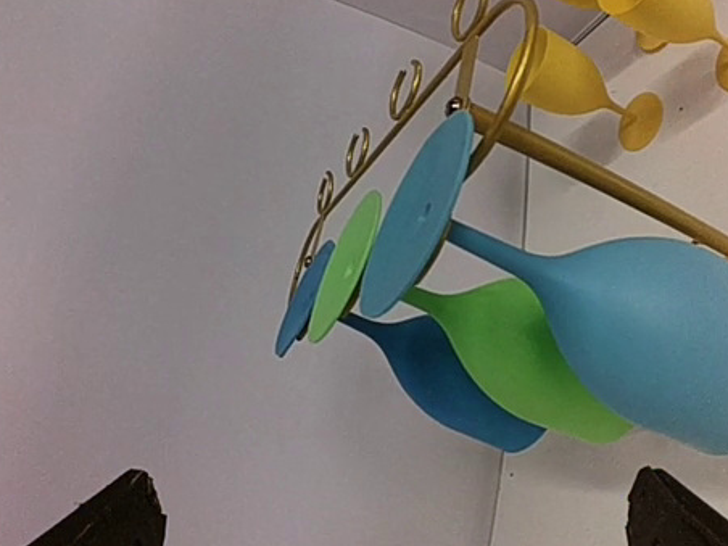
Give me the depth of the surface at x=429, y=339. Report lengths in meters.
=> 0.324
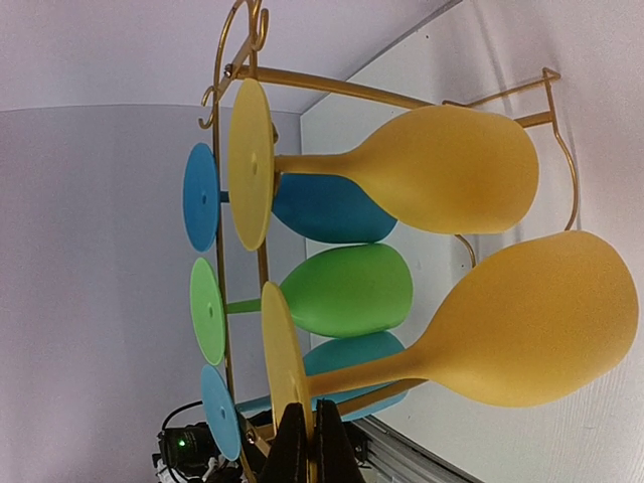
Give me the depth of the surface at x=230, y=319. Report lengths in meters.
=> 0.818
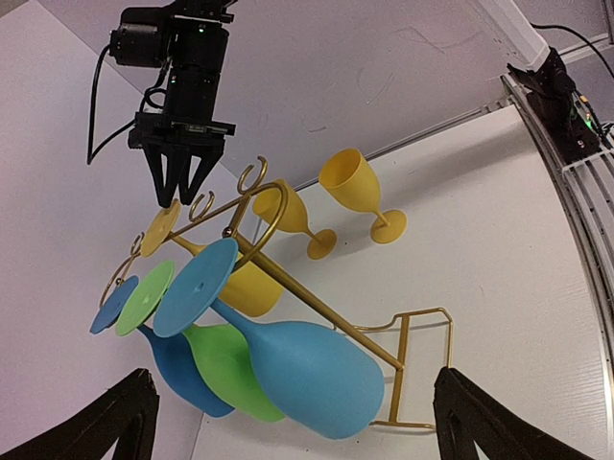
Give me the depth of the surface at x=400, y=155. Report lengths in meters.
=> 0.683
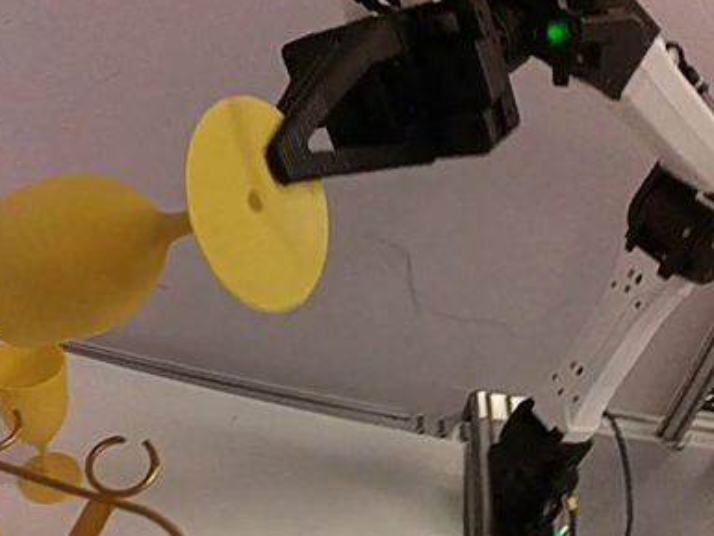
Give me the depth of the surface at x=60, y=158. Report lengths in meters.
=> 0.717
